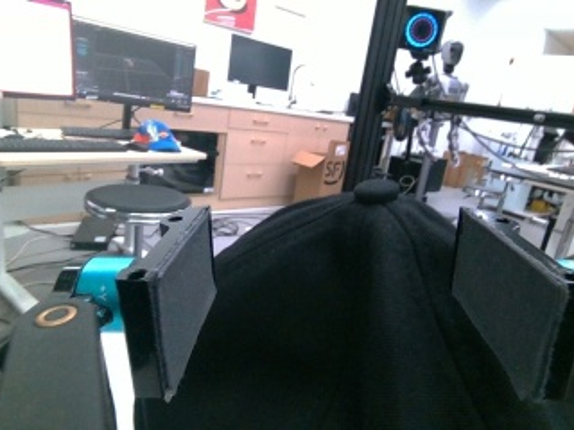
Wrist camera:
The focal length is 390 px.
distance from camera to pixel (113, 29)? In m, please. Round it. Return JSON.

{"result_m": 1.72}

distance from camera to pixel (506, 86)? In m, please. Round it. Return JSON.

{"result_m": 4.87}

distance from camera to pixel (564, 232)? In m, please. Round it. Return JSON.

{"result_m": 2.07}

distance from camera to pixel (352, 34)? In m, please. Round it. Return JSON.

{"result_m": 4.07}

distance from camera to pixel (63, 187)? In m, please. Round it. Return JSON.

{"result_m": 1.82}

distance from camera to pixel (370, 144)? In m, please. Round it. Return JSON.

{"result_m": 1.59}

